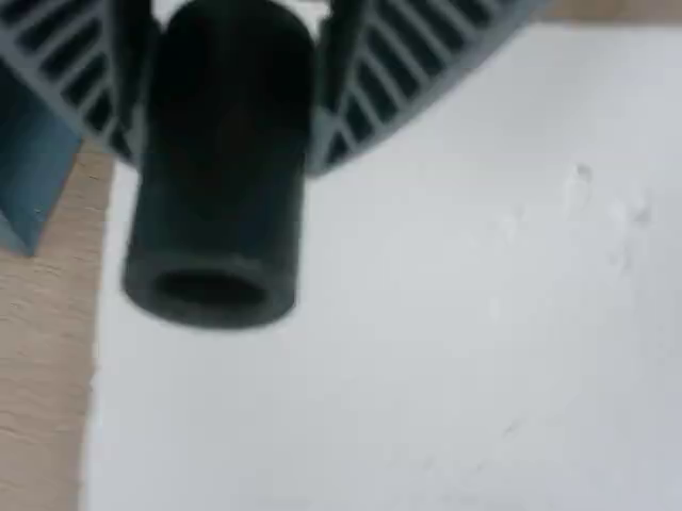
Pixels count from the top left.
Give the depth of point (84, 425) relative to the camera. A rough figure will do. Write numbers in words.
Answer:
Twenty-five centimetres.
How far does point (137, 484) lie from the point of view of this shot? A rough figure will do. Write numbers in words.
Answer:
Twenty-five centimetres.
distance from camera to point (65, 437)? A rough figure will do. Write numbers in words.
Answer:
Twenty-five centimetres.
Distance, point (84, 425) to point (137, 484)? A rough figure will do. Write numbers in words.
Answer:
Four centimetres.
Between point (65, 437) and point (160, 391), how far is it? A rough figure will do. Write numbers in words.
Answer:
Five centimetres.
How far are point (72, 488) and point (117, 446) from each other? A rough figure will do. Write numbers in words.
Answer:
Three centimetres.
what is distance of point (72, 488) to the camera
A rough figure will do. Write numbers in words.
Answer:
Twenty-four centimetres.
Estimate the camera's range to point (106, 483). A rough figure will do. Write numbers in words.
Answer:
Twenty-four centimetres.
